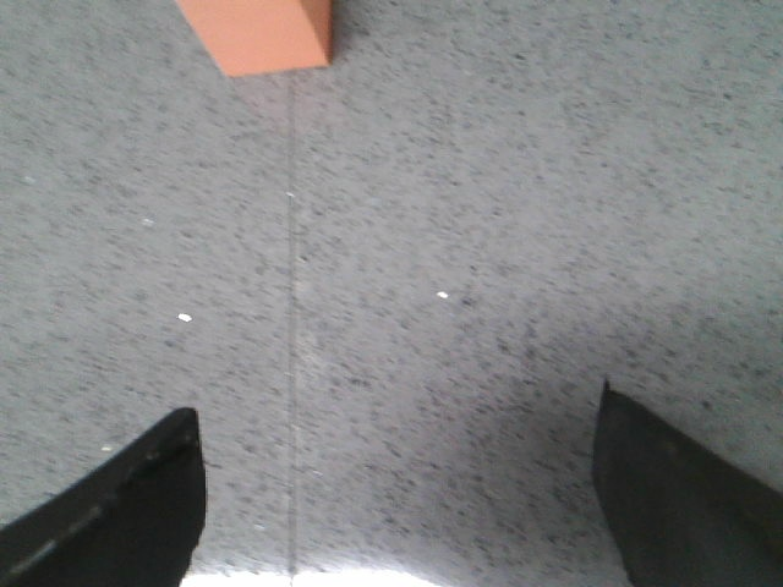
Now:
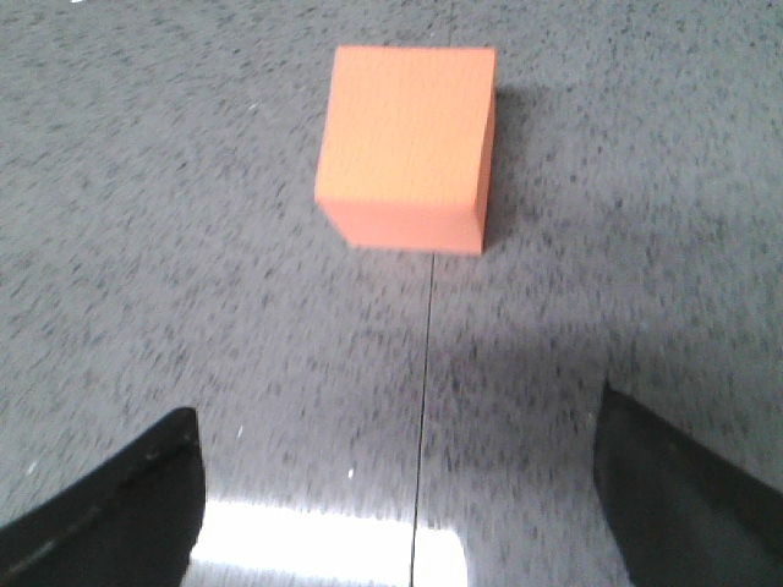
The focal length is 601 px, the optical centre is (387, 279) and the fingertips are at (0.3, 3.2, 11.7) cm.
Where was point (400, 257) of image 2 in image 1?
[265, 77]
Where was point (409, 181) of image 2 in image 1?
out of view
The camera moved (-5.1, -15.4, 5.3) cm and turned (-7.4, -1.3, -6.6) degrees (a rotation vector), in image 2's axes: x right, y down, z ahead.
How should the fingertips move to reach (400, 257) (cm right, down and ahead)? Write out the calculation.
In image 1: (265, 77)
Lens distortion: small
Without the rotation = (265, 77) rotated by (7.4, 1.3, 6.6) degrees = (303, -26)
Shift in y = -26 − 257 = -283 px
Pixels from centre = -26 − 279 = -305 px
Depth = (focal length × move down − pixels from centre × move ahead) / shift = (601 × (-15.4) − (-305) × 5.3) / (-283) = (-9255.4 − (-1616.5)) / (-283) = -7638.9 / (-283) = 27.0 cm
Right of the camera = (x − centre x) × depth / focal length = (400 − 387) × 27.0 / 601 = 0.6 cm
Down from the camera = (y − centre y) × depth / focal length = (257 − 279) × 27.0 / 601 = -1.0 cm
From the fingertips = (right, down, depth) − fingertips = (0.6, -1.0, 27.0) − (0.3, 3.2, 11.7) = (0.3, -4.2, 15.3) cm
Is that point where the fingertips would close? no
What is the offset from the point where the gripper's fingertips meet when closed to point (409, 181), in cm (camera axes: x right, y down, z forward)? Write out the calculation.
In image 1: out of view, so can't triangulate
Depth ≈ 21.5 cm
Right of the camera = (x − centre x) × depth / focal length = (409 − 387) × 21.5 / 601 = 0.8 cm
Down from the camera = (y − centre y) × depth / focal length = (181 − 279) × 21.5 / 601 = -3.5 cm
From the fingertips = (right, down, depth) − fingertips = (0.8, -3.5, 21.5) − (0.3, 3.2, 11.7) = (0.5, -6.7, 9.8) cm
Is that point where the fingertips would close? no
